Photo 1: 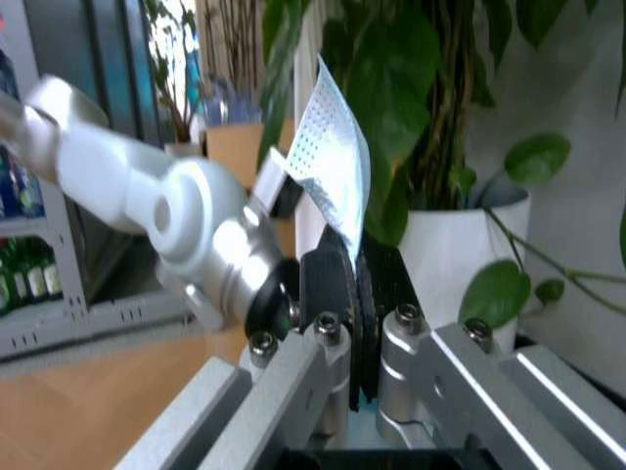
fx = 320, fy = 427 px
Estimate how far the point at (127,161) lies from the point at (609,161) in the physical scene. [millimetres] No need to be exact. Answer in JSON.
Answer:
{"estimate_mm": 880}
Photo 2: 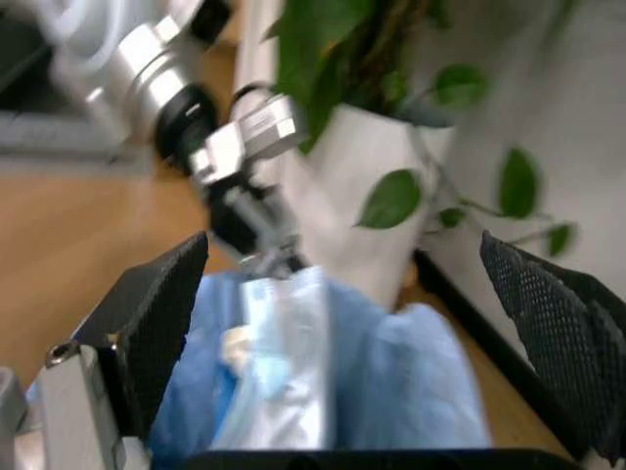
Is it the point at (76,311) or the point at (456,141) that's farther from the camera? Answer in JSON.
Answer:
{"estimate": "point at (456,141)"}
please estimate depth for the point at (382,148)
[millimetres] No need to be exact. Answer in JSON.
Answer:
{"estimate_mm": 541}
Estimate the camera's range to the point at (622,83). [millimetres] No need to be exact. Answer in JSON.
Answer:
{"estimate_mm": 578}
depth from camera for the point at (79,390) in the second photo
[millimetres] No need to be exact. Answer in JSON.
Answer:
{"estimate_mm": 61}
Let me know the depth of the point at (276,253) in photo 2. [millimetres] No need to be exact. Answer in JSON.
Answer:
{"estimate_mm": 261}
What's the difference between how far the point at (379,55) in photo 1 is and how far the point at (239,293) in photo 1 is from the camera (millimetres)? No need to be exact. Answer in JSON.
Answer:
{"estimate_mm": 173}
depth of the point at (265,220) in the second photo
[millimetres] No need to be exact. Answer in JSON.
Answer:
{"estimate_mm": 254}
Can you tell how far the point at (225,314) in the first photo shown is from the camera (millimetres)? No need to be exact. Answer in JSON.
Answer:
{"estimate_mm": 294}
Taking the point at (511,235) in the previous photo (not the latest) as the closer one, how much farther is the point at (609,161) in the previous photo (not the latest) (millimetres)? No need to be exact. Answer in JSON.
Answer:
{"estimate_mm": 148}
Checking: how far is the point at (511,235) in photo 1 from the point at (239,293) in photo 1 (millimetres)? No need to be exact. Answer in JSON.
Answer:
{"estimate_mm": 446}
